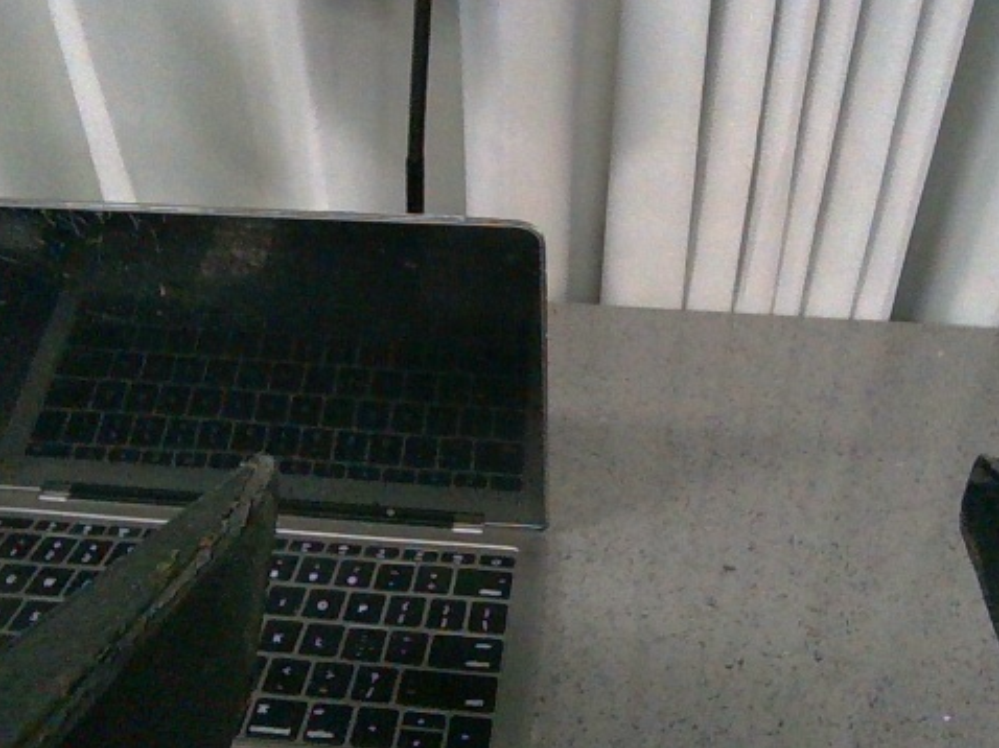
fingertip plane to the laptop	21.9 centimeters.
